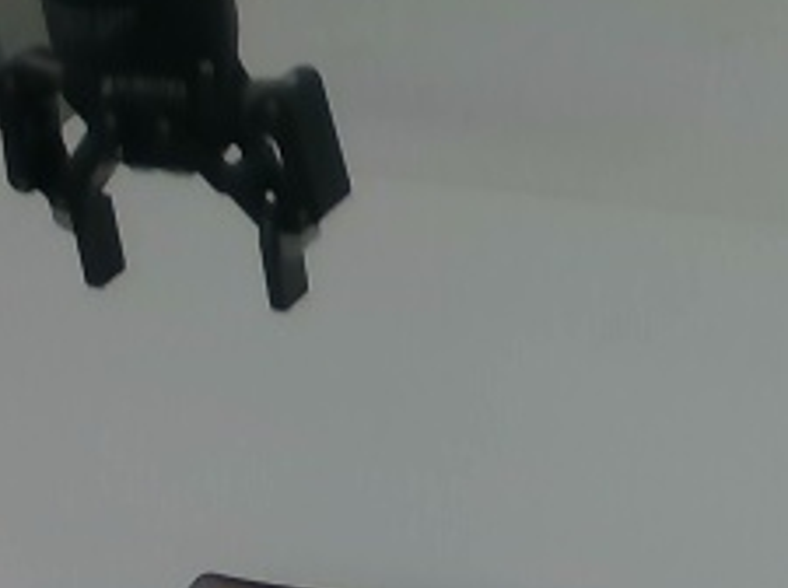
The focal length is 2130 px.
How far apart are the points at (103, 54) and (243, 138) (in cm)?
7.8
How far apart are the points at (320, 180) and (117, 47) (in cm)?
10.0
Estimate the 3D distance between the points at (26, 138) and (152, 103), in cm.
7.0
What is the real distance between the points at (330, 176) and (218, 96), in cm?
5.6
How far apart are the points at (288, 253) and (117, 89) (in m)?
0.096
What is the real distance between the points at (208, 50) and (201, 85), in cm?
1.6
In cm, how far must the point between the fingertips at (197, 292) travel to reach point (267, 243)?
6.0
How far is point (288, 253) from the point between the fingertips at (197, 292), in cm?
6.1
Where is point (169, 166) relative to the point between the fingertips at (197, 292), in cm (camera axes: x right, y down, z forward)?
-0.4, -5.1, -4.3
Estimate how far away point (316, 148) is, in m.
0.849
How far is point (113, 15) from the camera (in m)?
0.812
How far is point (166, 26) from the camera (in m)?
0.818
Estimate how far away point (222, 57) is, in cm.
84.0
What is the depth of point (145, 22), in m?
0.814
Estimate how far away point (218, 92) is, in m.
0.842
